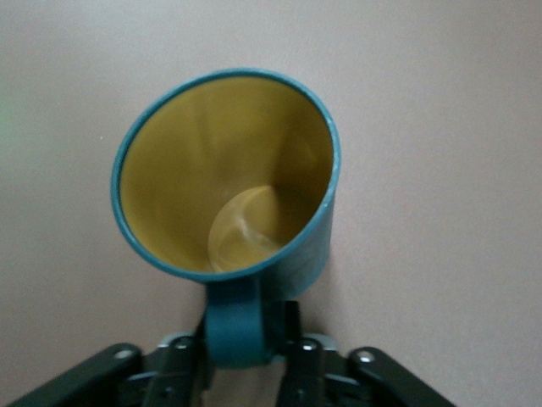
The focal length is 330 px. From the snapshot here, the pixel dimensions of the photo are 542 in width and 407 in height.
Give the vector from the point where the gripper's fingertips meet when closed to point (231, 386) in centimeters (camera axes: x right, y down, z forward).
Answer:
(-1.2, 3.2, 0.7)

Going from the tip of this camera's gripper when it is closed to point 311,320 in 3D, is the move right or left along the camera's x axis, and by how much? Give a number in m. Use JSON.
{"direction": "right", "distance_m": 0.031}

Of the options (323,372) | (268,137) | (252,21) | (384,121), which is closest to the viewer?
(323,372)

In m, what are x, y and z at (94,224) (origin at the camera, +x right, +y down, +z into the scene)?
(-0.122, 0.012, 0.222)

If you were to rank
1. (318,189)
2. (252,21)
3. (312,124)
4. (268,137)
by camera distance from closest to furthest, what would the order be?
1. (312,124)
2. (268,137)
3. (318,189)
4. (252,21)

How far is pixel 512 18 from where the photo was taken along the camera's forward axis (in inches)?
9.46

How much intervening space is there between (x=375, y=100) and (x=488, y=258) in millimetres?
123

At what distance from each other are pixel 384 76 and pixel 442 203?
104mm

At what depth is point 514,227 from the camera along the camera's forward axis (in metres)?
0.182

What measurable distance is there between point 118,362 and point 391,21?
0.938 feet

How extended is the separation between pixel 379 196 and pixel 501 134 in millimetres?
88

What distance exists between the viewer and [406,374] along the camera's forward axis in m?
0.101

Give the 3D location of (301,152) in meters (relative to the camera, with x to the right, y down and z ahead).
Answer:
(0.014, -0.027, 0.159)

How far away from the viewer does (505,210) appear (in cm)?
18.6

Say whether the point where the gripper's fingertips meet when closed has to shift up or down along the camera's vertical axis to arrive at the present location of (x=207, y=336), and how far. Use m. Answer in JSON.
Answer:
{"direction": "up", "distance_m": 0.022}

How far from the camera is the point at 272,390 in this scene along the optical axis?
0.550ft

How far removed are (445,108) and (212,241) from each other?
17.7 centimetres

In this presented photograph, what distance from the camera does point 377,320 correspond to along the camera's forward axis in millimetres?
174

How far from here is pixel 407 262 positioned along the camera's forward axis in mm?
183

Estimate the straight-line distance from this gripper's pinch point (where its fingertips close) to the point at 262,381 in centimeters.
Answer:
3.0

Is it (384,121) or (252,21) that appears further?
(252,21)

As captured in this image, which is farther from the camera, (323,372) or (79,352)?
(79,352)

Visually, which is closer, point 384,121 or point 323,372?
point 323,372

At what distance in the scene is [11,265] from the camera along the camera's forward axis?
21.8cm

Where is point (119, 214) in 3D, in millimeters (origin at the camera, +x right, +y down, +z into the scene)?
(-51, 3, 108)

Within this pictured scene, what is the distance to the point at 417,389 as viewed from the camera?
9.4cm
